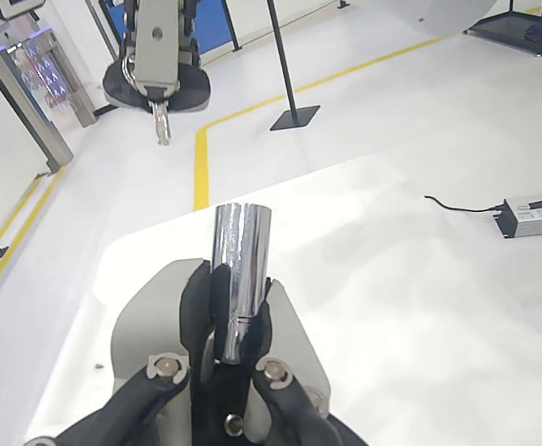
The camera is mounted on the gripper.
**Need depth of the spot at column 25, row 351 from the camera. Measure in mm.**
~1413 mm.

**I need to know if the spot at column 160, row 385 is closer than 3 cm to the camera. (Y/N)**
N.

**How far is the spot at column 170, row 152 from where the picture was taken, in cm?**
~291.4 cm.

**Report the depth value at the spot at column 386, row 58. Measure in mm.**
~3036 mm.

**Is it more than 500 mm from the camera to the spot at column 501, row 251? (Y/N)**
Y.

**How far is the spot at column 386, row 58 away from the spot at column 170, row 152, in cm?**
~180.5 cm.

